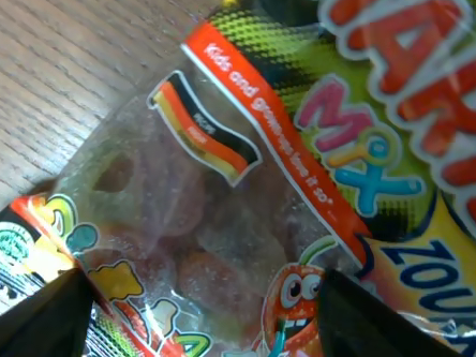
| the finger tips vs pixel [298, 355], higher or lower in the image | Higher. |
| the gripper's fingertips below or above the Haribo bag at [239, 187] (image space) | Below. |
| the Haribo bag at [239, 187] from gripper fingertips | 1.3 in. |
